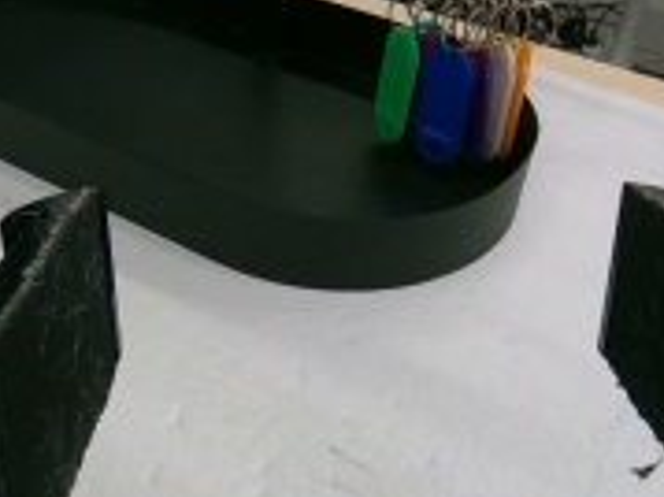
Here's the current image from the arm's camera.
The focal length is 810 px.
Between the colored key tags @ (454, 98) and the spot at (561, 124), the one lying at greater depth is the spot at (561, 124).
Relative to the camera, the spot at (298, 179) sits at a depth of 31.1 cm.
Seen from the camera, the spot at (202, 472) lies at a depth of 20.5 cm.
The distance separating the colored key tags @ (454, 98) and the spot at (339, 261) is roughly 8.6 cm.
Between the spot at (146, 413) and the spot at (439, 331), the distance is 9.5 cm.
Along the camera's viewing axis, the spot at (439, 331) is 25.6 cm out.
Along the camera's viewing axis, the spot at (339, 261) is 25.8 cm out.
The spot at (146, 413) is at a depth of 21.9 cm.
